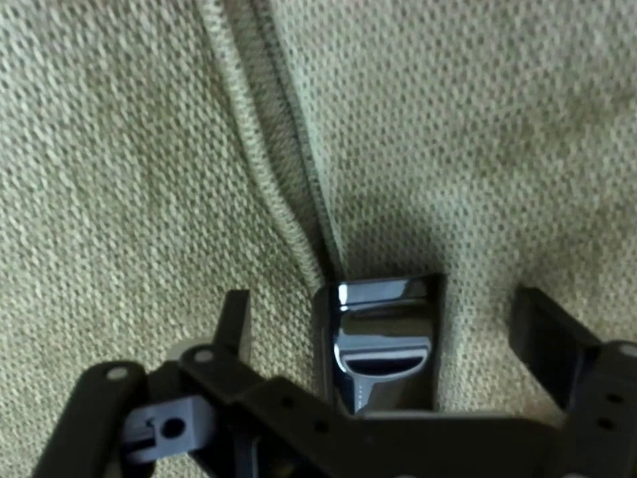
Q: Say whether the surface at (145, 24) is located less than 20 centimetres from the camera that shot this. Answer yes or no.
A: yes
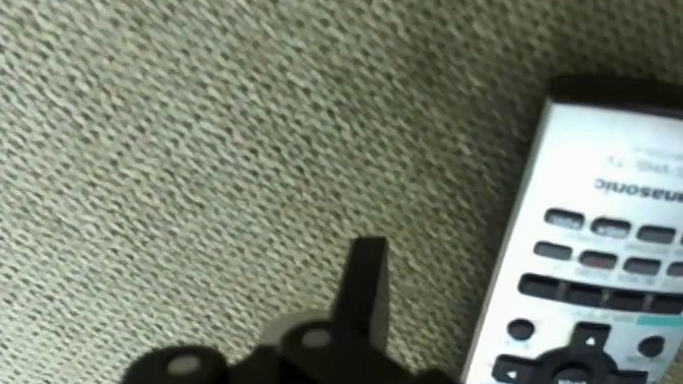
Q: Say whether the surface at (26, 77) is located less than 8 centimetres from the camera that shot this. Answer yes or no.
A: no
